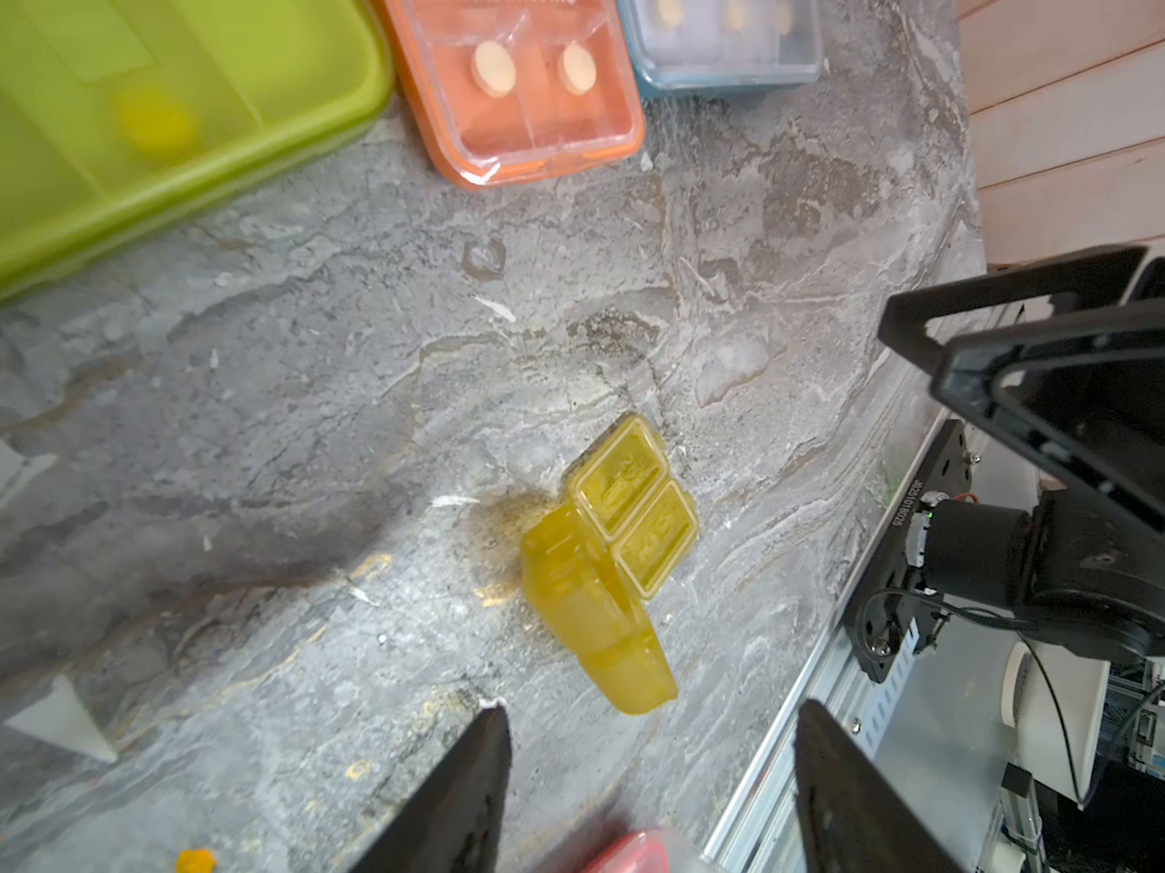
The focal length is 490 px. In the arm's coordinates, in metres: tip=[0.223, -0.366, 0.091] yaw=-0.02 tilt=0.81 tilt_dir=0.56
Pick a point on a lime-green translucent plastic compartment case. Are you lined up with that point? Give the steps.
Lime-green translucent plastic compartment case: pixel (136, 107)
Spot straight below the gripper: (491, 610)
Offset right in the picture ≈ -0.069 m
Offset up in the picture ≈ 0.105 m
Picture right, in the arm's axes = (cos(yaw), sin(yaw)) = (cos(-0.02), sin(-0.02)) = (1.000, -0.020)
Picture up, in the arm's axes = (-sin(yaw), cos(yaw)) = (0.020, 1.000)
Move = offset right × picture right + offset up × picture up = -0.069 × (1.000, -0.020) + 0.105 × (0.020, 1.000) = (-0.067, 0.106) m
New position = tip + move = (0.223, -0.366) + (-0.067, 0.106) = (0.156, -0.260) m
Length of the move = √((-0.067)² + 0.106²) = 0.125 m
Lined up (within 0.02 m)? 0.125 ≥ 0.02, so no
